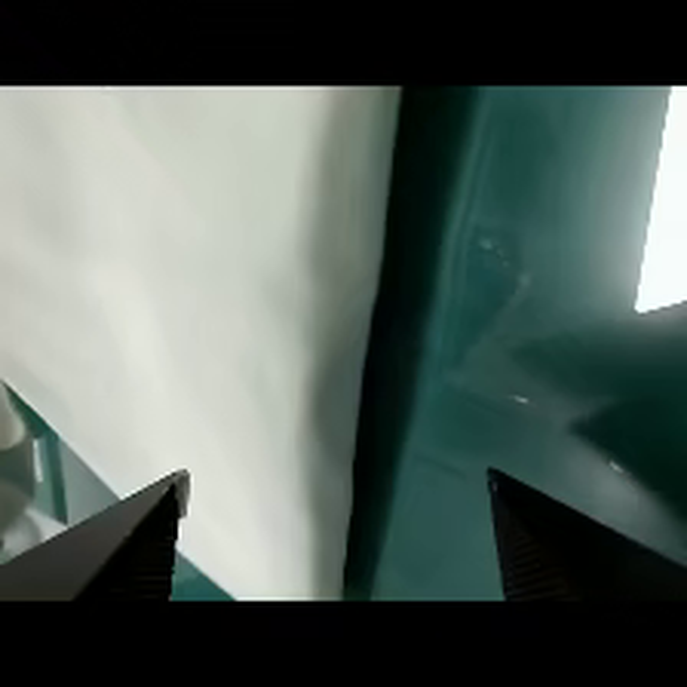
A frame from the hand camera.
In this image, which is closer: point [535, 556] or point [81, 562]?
Point [81, 562].

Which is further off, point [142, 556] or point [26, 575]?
Point [142, 556].

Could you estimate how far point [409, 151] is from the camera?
Approximately 0.15 meters.

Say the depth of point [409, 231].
Approximately 0.16 meters.

